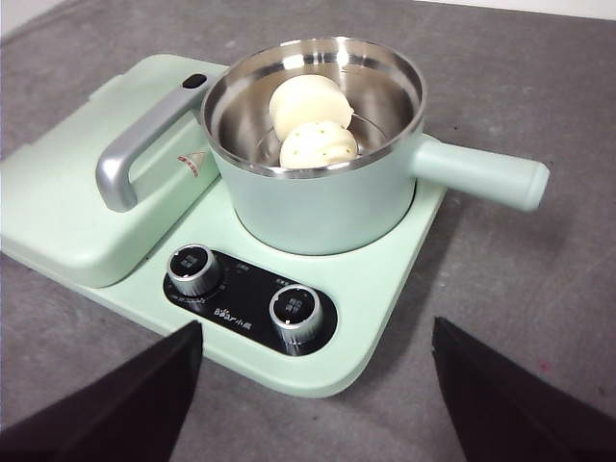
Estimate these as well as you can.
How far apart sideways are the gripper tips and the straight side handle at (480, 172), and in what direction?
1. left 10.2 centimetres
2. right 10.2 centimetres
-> 2. right 10.2 centimetres
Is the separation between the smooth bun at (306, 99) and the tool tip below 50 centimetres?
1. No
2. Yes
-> 2. Yes
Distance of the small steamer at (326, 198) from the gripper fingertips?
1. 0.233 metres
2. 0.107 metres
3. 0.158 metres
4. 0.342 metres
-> 3. 0.158 metres
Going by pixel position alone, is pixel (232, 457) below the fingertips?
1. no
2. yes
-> 2. yes
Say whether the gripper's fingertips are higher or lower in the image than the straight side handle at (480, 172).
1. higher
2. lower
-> 2. lower
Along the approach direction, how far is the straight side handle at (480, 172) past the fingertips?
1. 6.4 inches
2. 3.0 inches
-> 1. 6.4 inches
